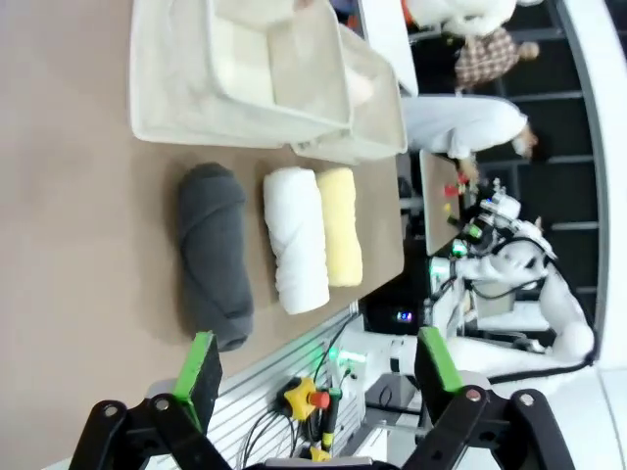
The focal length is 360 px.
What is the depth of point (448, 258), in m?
2.138
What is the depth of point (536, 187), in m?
3.476
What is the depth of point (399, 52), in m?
1.273
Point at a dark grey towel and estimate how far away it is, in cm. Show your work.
Position in the image: (217, 286)
Edges: (207, 163), (222, 351)
Size in pixels = √((222 − 207)² + (351 − 163)²) = 189 px
Real size ≈ 20.8 cm
Distance = focal length × real size ÷ size in pixels = 360 × 20.8 ÷ 189 = 39.6 cm
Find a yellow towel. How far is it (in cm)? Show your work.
Position in the image: (336, 183)
Edges: (334, 170), (347, 285)
Size in pixels = √((347 − 334)² + (285 − 170)²) = 116 px
Real size ≈ 20.6 cm
Distance = focal length × real size ÷ size in pixels = 360 × 20.6 ÷ 116 = 63.9 cm
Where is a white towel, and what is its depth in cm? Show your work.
Position in the image: (292, 201)
Edges: (289, 167), (303, 312)
Size in pixels = √((303 − 289)² + (312 − 167)²) = 146 px
Real size ≈ 20.9 cm
Distance = focal length × real size ÷ size in pixels = 360 × 20.9 ÷ 146 = 51.5 cm
